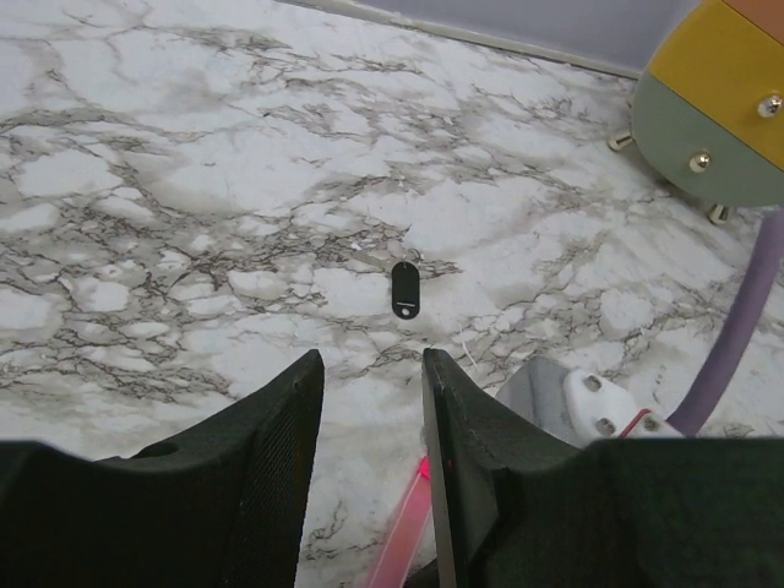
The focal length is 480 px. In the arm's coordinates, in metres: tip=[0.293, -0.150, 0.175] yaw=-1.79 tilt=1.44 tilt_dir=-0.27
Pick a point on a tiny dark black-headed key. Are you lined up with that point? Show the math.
Tiny dark black-headed key: pixel (404, 272)
Spot straight below the gripper: (287, 472)
Gap right in the picture ≈ 0.072 m
Gap up in the picture ≈ 0.153 m
Picture right, in the arm's axes = (cos(yaw), sin(yaw)) = (cos(-1.79), sin(-1.79)) = (-0.217, -0.976)
Picture up, in the arm's axes = (-sin(yaw), cos(yaw)) = (0.976, -0.217)
Move = gap right × picture right + gap up × picture up = 0.072 × (-0.217, -0.976) + 0.153 × (0.976, -0.217) = (0.134, -0.103) m
New position = tip + move = (0.293, -0.150) + (0.134, -0.103) = (0.427, -0.253) m
Length of the move = √(0.134² + (-0.103)²) = 0.169 m
Lined up (within 0.02 m)? 0.169 ≥ 0.02, so no
